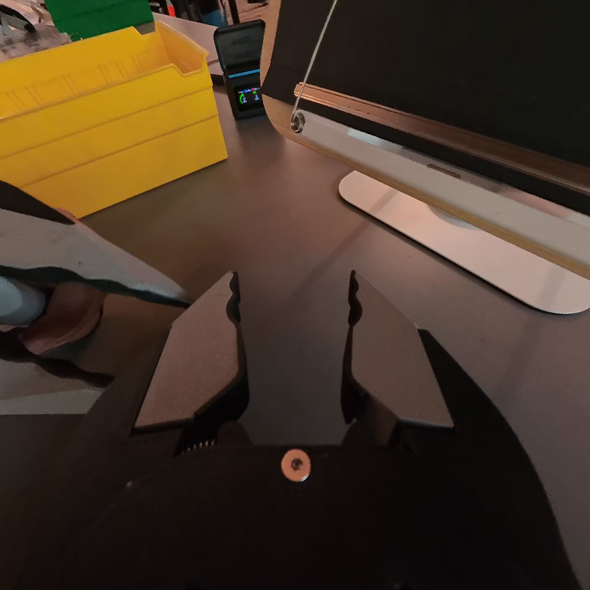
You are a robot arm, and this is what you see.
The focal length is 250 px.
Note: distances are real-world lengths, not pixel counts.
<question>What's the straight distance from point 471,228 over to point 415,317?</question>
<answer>My estimate is 106 mm.</answer>
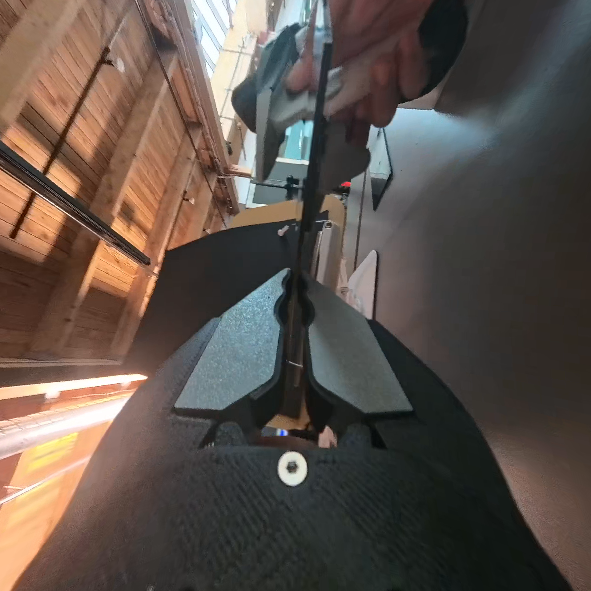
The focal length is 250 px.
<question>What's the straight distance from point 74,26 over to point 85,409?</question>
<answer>My estimate is 3787 mm.</answer>
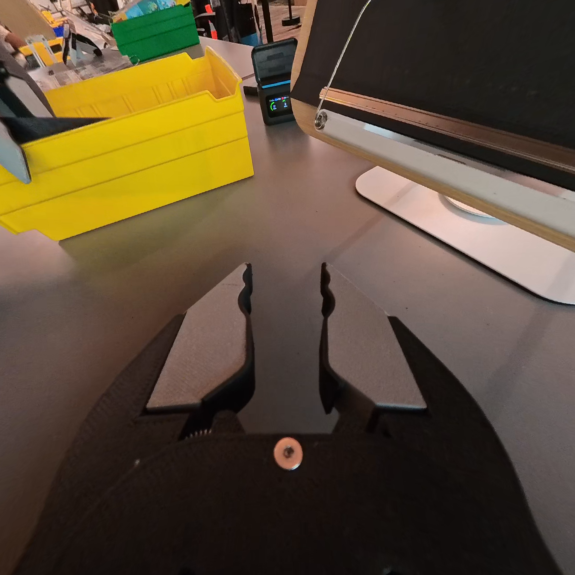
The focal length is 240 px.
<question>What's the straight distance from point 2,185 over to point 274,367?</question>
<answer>My estimate is 317 mm.</answer>
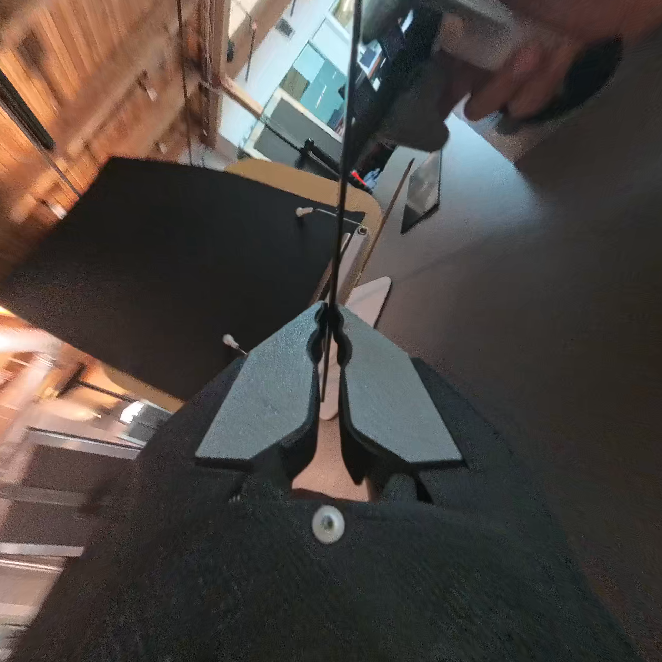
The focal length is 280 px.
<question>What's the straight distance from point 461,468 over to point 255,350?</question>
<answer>My estimate is 71 mm.</answer>
